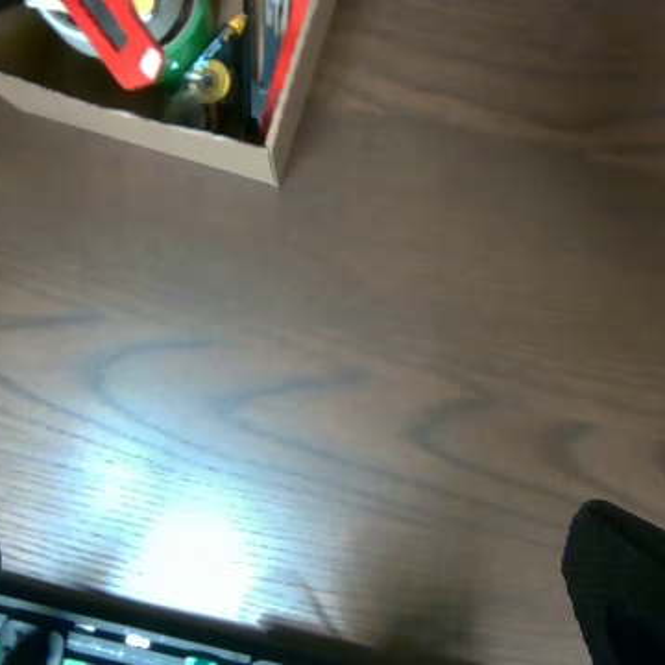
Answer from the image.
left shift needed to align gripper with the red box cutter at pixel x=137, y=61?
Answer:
Yes.
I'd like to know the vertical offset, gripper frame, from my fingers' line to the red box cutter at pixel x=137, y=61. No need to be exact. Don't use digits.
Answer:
Up: sixty-nine millimetres.
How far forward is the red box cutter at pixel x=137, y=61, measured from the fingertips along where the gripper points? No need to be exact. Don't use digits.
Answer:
Two hundred four millimetres.
